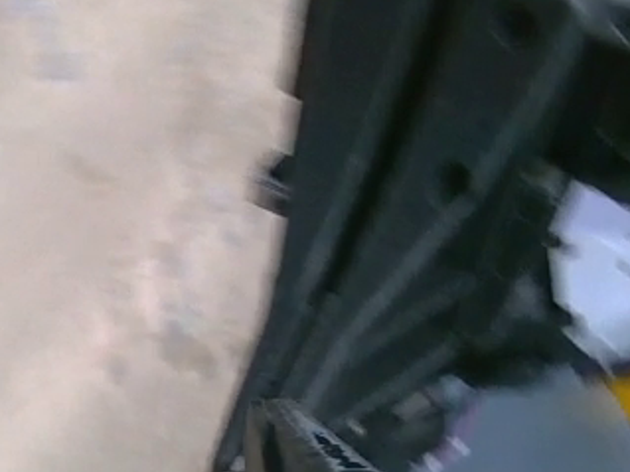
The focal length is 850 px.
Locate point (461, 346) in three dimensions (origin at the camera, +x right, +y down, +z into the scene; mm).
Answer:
(32, 25, 202)

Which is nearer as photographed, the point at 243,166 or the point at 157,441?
the point at 157,441

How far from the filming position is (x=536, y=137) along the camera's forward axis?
18.5cm

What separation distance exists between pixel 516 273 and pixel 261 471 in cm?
8.6

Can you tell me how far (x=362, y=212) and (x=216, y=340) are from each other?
328 millimetres

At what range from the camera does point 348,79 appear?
0.612 feet

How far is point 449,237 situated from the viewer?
18.9 cm

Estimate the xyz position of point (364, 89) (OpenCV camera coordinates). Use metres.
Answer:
(0.009, -0.031, 0.186)

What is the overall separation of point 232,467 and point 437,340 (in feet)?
0.18

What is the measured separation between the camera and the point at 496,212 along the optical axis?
190mm

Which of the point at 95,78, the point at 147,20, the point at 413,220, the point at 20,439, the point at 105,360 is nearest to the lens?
the point at 413,220

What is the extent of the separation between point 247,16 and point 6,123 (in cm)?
24.8

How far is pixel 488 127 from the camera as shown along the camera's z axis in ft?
0.59

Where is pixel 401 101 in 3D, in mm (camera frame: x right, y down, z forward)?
(17, -28, 188)

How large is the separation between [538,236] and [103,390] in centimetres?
28.7

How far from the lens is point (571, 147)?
20.3 centimetres

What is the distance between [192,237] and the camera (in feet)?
1.68

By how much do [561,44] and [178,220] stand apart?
1.164ft

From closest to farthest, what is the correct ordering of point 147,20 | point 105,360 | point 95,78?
point 105,360 → point 95,78 → point 147,20

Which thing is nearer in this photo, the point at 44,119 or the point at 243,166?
the point at 44,119

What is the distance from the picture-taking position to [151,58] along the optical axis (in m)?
0.52

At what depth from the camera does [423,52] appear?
0.605ft

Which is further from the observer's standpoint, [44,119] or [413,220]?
[44,119]
